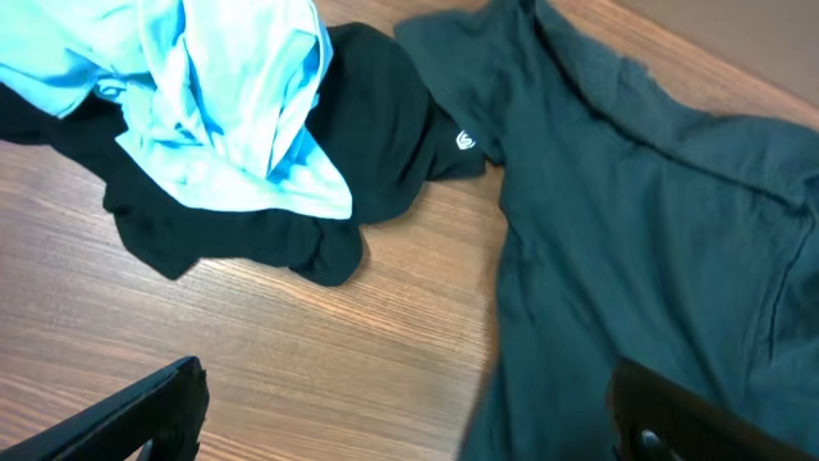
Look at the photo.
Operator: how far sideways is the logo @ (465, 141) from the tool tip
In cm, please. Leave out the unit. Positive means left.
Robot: -4.9
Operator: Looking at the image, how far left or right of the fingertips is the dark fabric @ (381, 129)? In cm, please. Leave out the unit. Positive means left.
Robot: +2.2
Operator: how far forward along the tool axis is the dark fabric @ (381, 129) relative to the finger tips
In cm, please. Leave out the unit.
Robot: 26.5
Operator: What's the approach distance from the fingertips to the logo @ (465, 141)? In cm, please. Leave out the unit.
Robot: 29.3
